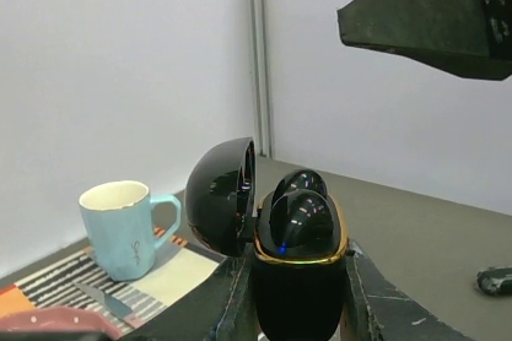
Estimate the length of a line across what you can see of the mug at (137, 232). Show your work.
Physical size ≈ 12.0 cm
Edges: (122, 181), (148, 270)
Size in the image = √((148 - 122)² + (270 - 181)²) = 93 px
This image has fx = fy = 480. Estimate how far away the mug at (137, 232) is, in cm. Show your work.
Distance = focal length × physical size / size in the image = 480 × 12.0 / 93 = 61.9 cm
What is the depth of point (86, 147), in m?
0.732
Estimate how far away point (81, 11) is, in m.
0.678
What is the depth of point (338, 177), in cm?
90.3
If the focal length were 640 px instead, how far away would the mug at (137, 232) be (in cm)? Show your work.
Distance = focal length × physical size / size in the image = 640 × 12.0 / 93 = 82.6 cm
